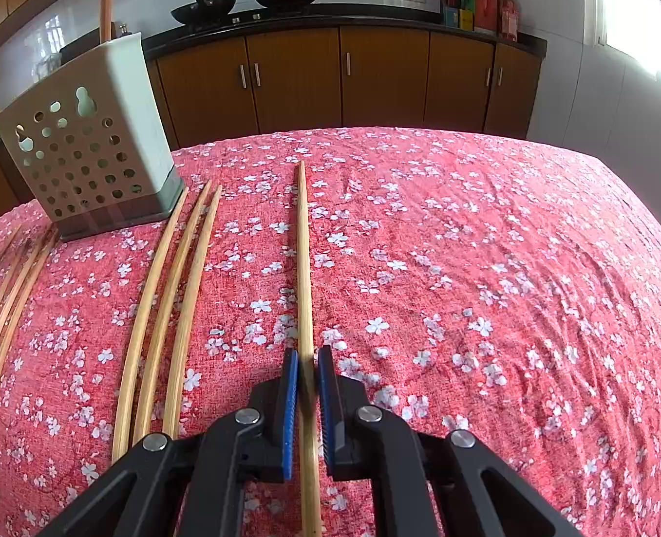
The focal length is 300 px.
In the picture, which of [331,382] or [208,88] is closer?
[331,382]

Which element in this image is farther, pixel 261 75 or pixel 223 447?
pixel 261 75

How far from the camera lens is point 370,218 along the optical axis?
0.659 ft

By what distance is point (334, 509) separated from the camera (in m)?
0.09

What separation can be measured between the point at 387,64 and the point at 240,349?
4.551 ft

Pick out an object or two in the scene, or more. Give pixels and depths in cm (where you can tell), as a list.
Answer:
- slim bamboo chopstick [305,278]: 15.9 cm
- perforated grey-green plastic utensil holder [88,161]: 15.5 cm
- wooden sticks [106,1]

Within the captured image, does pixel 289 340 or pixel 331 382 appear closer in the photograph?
pixel 331 382

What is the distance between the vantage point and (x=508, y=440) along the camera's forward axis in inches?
3.90

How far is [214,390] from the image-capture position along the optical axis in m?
0.12

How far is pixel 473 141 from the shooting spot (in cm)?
31.2

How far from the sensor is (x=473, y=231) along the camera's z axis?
194 mm

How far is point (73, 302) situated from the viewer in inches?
5.92

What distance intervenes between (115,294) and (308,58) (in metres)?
1.26

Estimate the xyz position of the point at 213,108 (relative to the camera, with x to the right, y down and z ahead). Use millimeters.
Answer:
(-494, -706, 1103)

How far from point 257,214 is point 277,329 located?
0.10 m

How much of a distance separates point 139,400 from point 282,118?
4.383 ft

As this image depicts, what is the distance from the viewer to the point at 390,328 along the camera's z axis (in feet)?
0.47

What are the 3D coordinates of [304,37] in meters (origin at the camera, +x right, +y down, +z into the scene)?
(-0.085, -0.950, 0.959)
